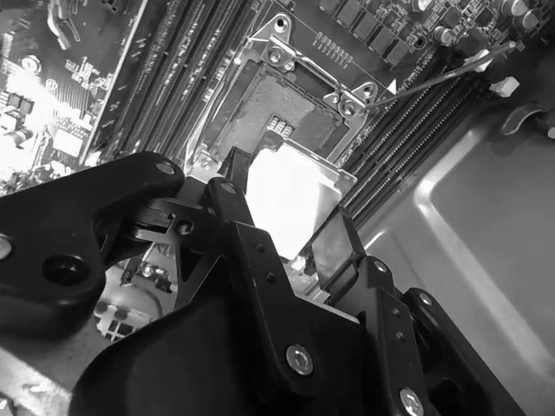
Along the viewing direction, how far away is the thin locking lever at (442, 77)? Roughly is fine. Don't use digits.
Sixteen centimetres.
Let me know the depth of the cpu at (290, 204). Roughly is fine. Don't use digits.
Fourteen centimetres.
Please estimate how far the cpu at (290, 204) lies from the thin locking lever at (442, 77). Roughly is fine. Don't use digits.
Nine centimetres.
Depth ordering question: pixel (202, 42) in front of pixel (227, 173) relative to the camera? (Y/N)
N.
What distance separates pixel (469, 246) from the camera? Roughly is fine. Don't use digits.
Sixteen centimetres.
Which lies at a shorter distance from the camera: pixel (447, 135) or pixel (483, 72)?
Pixel (483, 72).
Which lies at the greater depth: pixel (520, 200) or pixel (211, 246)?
Pixel (520, 200).
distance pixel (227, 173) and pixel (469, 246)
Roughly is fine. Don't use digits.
Twelve centimetres.
